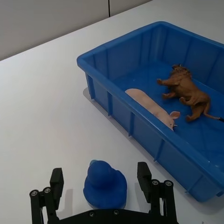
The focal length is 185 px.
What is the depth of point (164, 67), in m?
0.339
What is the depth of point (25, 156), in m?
0.246
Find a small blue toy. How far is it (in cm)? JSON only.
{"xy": [105, 184], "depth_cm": 16.8}
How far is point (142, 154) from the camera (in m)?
0.232
